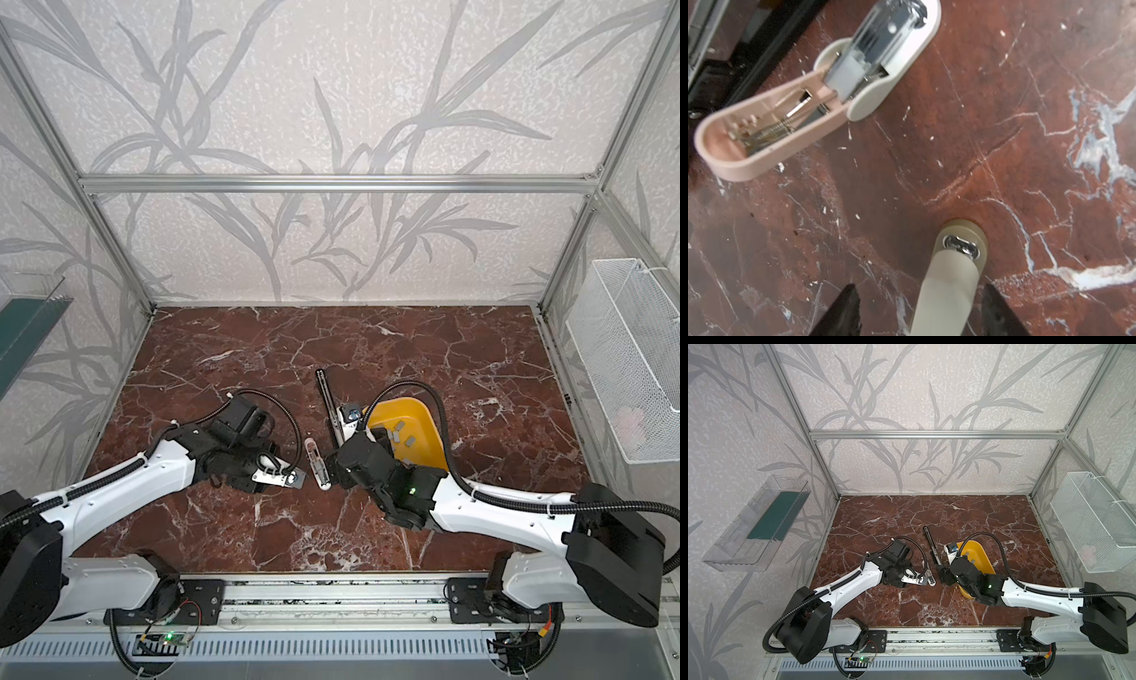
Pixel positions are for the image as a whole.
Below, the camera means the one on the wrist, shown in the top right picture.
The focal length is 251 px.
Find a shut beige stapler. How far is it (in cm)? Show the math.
Location: (946, 292)
Opposite edges: (923, 280), (974, 297)
Size in pixels = √((974 − 923)² + (297 − 280)²) = 54 px
Physical size ≈ 2.2 cm
Depth = focal length × physical size / size in pixels = 251 × 2.2 / 54 = 10.2 cm
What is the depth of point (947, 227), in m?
0.13
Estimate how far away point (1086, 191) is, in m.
0.11
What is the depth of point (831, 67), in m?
0.12
